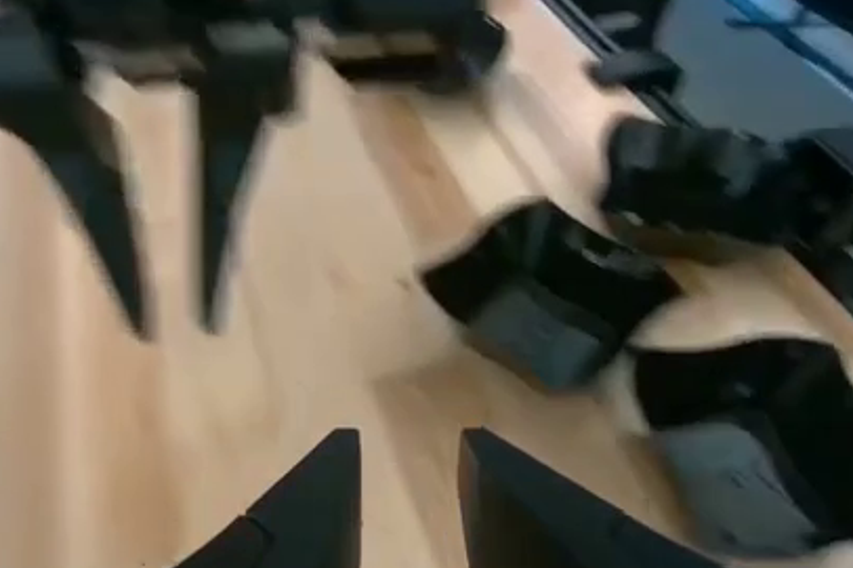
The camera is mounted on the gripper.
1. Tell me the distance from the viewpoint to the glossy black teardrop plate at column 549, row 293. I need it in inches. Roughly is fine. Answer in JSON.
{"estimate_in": 13}
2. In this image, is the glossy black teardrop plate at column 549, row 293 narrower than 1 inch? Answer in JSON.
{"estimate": false}
